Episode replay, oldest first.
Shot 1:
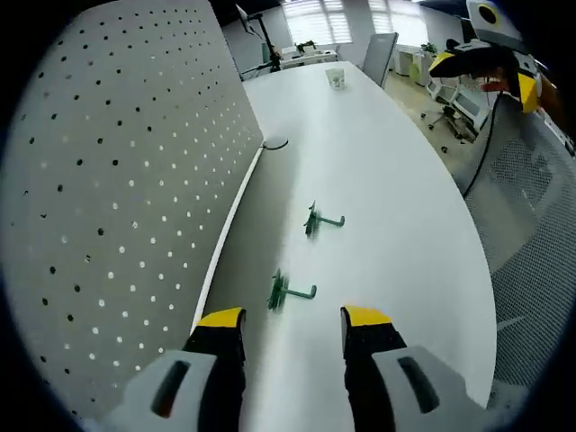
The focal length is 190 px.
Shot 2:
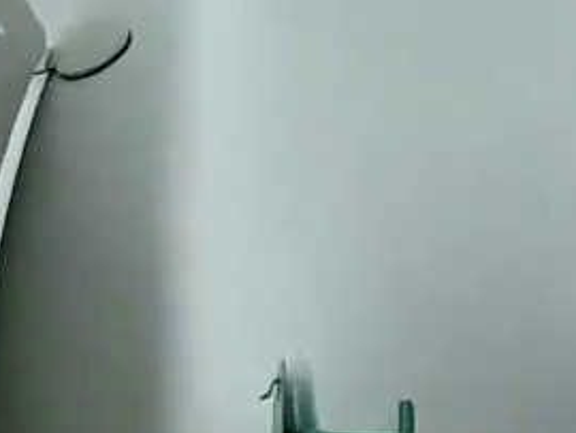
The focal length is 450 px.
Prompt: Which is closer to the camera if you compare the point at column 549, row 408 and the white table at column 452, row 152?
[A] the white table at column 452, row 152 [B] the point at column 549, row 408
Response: B

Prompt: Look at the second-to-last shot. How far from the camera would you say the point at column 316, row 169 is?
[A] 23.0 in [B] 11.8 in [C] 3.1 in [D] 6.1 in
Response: B

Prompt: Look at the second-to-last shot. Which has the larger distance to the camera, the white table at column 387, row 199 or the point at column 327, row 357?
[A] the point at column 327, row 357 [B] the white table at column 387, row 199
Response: B

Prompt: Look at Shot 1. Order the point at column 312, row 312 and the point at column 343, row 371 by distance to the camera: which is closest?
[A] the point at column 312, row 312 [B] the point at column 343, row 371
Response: B

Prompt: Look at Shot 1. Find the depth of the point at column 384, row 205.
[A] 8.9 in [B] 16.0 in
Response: A

